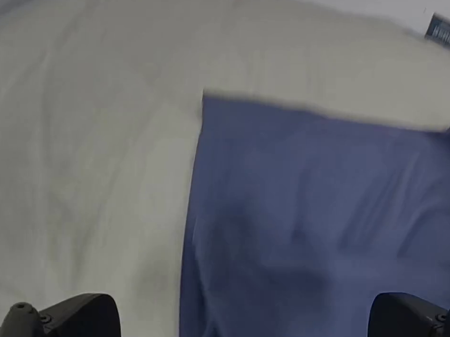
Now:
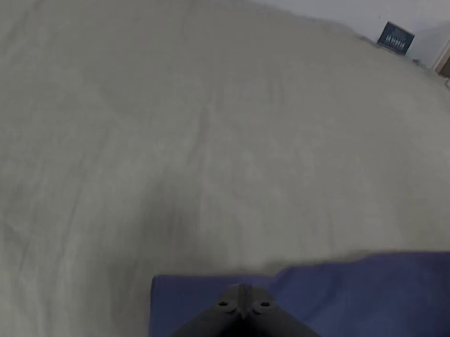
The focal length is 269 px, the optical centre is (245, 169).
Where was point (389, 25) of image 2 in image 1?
[435, 18]
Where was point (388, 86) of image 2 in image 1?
[434, 76]
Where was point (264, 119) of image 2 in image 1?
[301, 104]
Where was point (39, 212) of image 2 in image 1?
[82, 181]
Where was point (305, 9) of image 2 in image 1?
[350, 5]
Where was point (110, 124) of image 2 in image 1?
[153, 108]
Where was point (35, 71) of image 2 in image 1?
[86, 66]
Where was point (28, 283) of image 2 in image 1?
[64, 239]
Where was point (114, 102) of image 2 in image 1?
[157, 90]
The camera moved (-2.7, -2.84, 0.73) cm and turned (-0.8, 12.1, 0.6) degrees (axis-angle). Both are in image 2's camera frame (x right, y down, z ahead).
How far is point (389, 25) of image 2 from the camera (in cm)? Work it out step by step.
Match in image 1: (435, 18)
Lens distortion: too large to triangulate
Estimated depth ≈ 99.9 cm
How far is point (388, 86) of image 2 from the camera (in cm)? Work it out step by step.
Match in image 1: (434, 76)
Lens distortion: too large to triangulate
Estimated depth ≈ 62.7 cm
